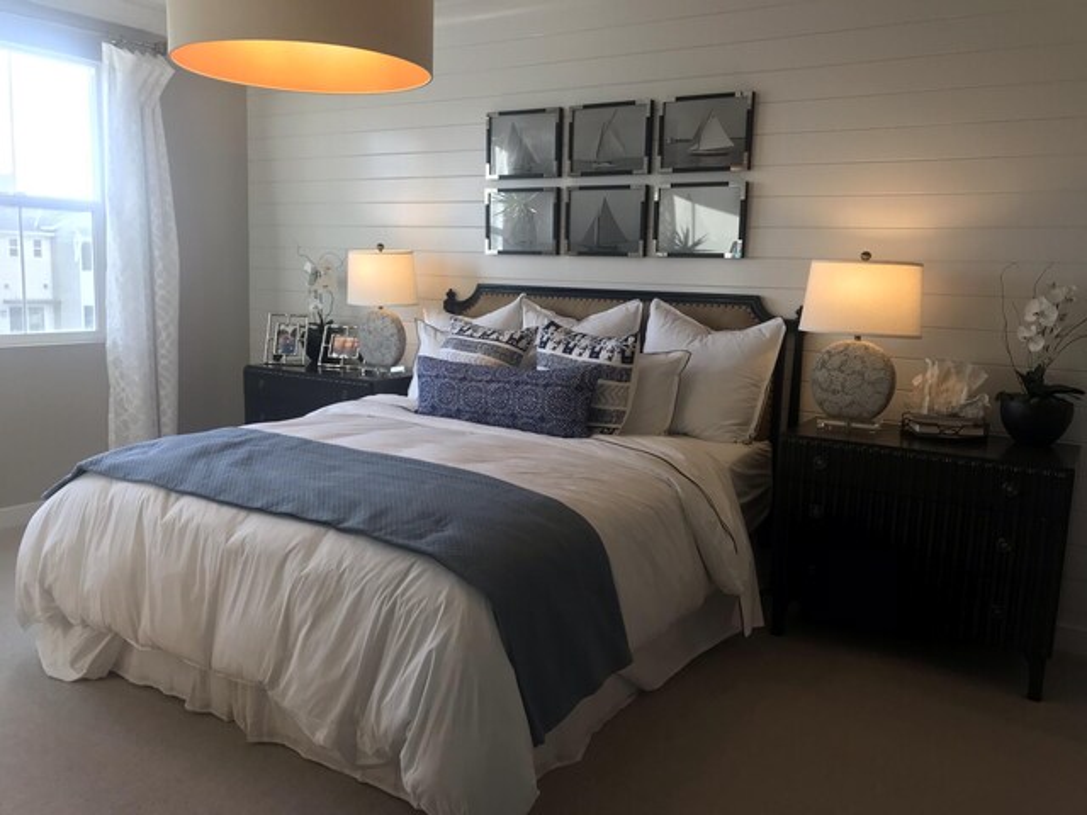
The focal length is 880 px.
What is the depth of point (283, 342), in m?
4.945
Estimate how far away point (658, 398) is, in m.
3.426
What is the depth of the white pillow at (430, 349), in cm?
406.6
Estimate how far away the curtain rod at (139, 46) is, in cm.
451.6
